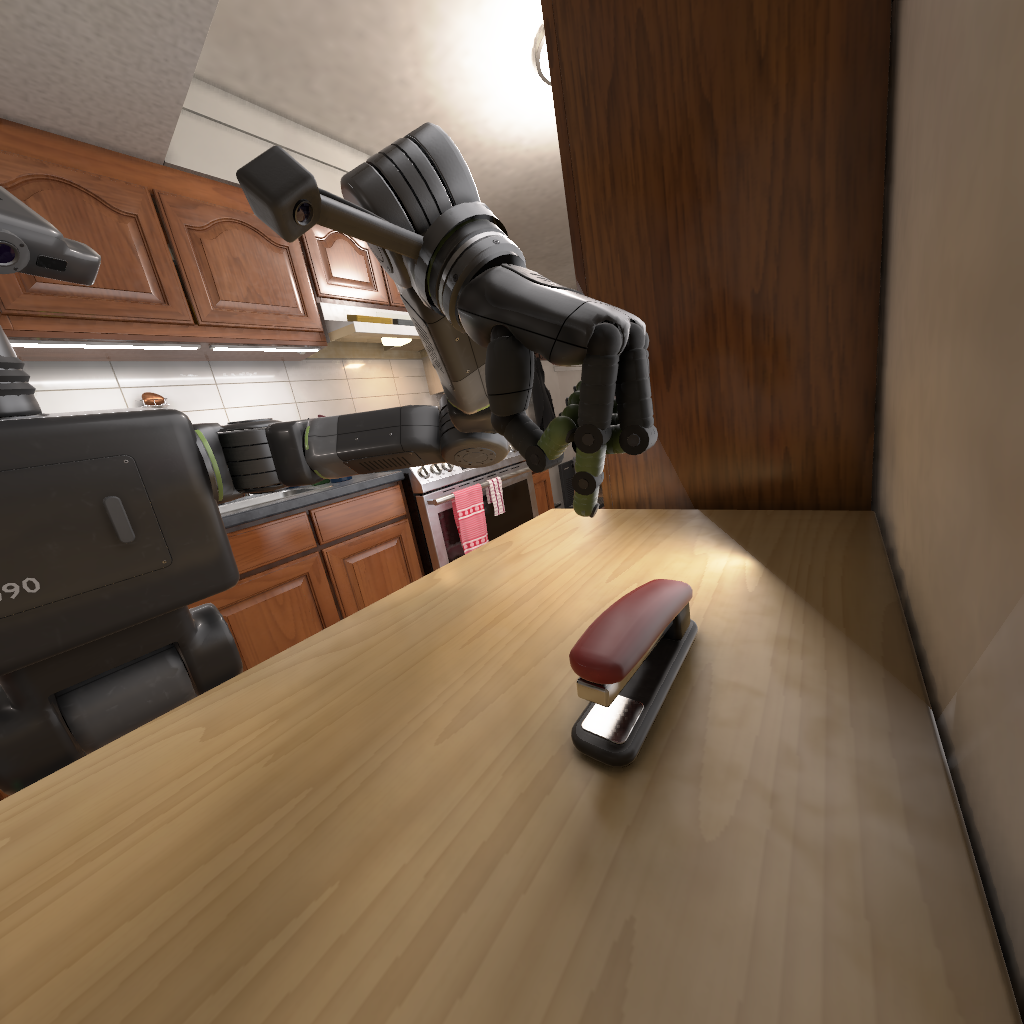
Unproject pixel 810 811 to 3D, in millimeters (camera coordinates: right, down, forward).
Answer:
(129, 130, 167)

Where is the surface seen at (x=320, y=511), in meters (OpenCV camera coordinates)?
(-0.658, -0.002, 1.320)

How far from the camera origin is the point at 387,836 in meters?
0.189

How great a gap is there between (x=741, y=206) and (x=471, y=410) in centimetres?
43.4

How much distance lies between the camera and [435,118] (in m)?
1.637

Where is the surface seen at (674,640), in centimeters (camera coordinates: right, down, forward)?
(12.0, 9.5, 28.4)

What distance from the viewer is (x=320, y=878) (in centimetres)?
17.6

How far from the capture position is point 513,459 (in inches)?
77.66

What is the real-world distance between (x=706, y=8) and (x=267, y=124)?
1761 millimetres

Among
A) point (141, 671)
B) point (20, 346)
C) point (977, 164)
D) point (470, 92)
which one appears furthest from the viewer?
point (470, 92)

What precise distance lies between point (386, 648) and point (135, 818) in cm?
17.8

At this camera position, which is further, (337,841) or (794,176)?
(794,176)

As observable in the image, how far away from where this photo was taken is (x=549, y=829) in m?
0.179

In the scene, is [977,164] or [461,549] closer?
[977,164]

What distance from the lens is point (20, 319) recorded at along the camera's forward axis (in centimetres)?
103.7

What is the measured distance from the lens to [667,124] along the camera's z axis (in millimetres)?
506

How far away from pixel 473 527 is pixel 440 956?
1.540 metres

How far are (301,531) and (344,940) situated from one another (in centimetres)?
129.1

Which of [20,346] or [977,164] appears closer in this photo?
[977,164]

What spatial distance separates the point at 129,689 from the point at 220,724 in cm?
34.7

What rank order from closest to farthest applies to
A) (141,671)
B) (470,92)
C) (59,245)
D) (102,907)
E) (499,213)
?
(102,907)
(59,245)
(141,671)
(470,92)
(499,213)

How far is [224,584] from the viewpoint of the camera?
521mm

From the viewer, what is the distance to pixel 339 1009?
133 mm
